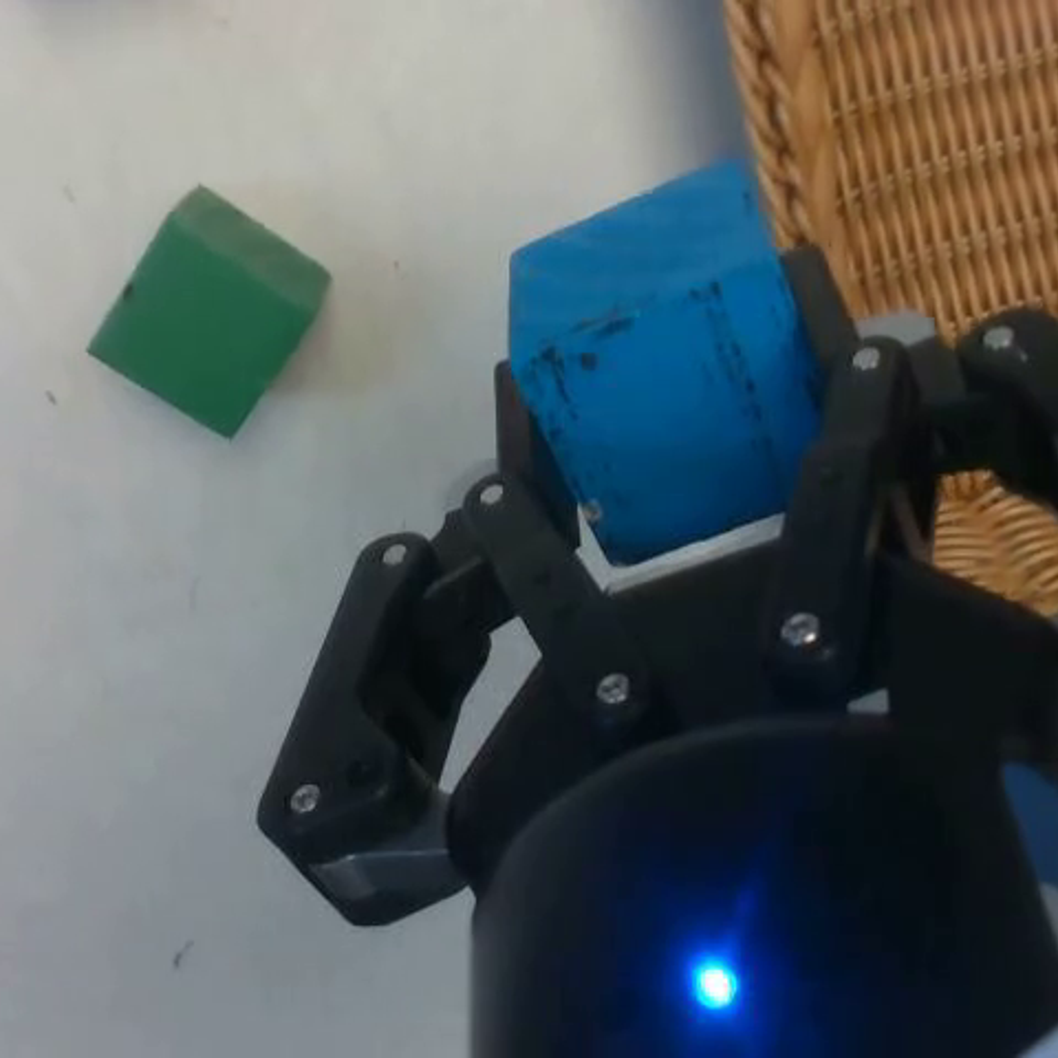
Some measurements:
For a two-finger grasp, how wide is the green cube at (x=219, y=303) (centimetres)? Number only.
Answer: 4.9
